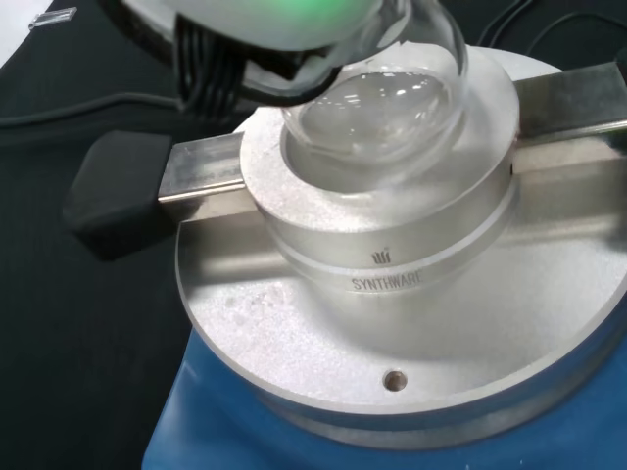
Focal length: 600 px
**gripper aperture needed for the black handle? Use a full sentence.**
The real-world width of the black handle is close to 28 millimeters.

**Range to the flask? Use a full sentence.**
Relative to the camera, the flask sits at a depth of 154 millimeters.

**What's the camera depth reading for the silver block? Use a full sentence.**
The silver block appears at a camera distance of 153 millimeters.

